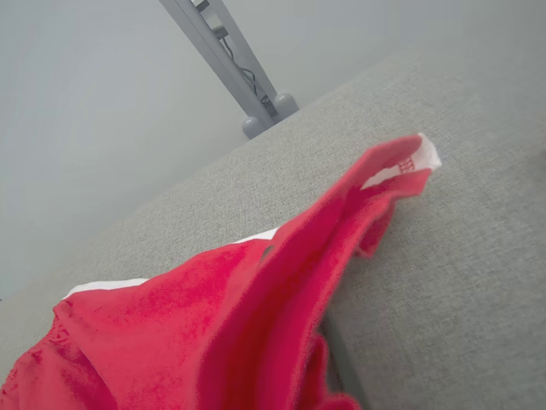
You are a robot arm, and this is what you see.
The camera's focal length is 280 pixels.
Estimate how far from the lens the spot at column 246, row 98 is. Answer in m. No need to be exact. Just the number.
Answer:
0.53
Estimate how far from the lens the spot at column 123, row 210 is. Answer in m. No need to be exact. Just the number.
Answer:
0.67
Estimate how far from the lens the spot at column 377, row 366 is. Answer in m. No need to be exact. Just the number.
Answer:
0.11
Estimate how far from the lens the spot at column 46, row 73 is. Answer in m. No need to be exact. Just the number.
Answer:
0.47
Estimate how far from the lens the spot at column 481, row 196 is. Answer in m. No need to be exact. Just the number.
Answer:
0.12
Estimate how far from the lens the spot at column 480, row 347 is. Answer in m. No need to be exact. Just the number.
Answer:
0.09
